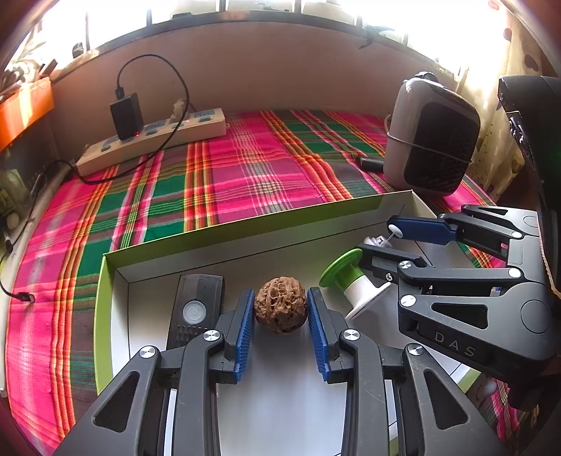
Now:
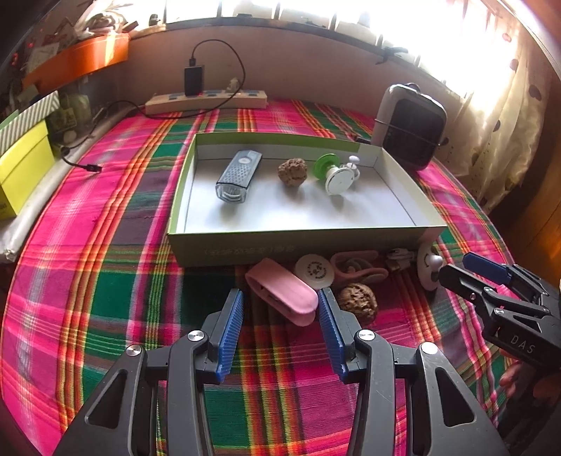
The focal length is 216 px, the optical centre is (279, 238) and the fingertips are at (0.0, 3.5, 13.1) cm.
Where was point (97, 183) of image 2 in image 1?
[35, 322]
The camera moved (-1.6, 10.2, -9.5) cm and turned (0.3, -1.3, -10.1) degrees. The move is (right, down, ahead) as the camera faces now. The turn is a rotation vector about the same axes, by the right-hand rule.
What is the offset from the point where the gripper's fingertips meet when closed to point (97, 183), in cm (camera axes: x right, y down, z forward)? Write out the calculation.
Same point in image 1: (35, 322)
Lens distortion: too large to triangulate
Depth ≈ 18.3 cm
Right of the camera ≈ -21.7 cm
Down from the camera ≈ -6.6 cm
From the fingertips = (right, down, depth) - fingertips = (-21.7, -6.6, 18.3) - (0.0, 3.5, 13.1) = (-21.7, -10.1, 5.2) cm
Between the fingers? no
